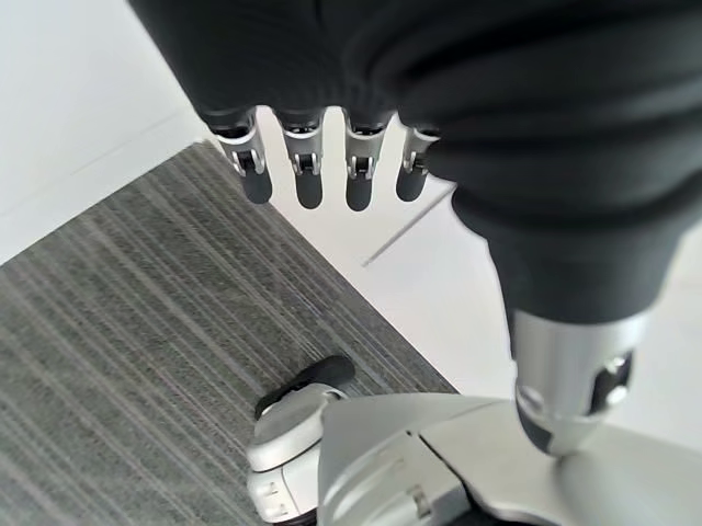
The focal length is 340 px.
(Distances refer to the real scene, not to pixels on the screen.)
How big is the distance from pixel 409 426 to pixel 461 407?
0.065 ft

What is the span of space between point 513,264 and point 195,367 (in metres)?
0.624

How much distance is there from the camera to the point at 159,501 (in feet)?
1.726

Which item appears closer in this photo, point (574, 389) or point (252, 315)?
point (574, 389)

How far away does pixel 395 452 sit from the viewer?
0.374 ft

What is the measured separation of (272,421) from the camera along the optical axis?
323 millimetres

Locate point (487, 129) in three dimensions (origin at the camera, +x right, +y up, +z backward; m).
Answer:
(0.019, 0.023, -0.051)

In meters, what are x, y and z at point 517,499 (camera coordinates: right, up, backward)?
(0.038, -0.052, -0.081)

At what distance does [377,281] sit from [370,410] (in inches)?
18.32

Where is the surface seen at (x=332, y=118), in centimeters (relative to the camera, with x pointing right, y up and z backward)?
(-2.9, 19.2, -40.0)

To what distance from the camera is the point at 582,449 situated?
0.080 metres

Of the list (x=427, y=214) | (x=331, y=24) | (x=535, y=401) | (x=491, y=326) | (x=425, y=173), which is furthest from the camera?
(x=491, y=326)

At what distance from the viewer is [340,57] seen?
0.061 m

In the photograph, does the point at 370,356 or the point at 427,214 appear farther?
the point at 370,356

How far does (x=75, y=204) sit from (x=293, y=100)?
68.1 centimetres

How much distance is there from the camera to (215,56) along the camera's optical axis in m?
0.066

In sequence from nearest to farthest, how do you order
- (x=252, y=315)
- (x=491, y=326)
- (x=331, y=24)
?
(x=331, y=24) < (x=491, y=326) < (x=252, y=315)

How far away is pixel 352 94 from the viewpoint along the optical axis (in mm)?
74

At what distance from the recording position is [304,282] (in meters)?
0.676

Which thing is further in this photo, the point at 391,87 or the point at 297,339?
the point at 297,339

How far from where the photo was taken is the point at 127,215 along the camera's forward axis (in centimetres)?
61.5

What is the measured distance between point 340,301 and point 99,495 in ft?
1.588
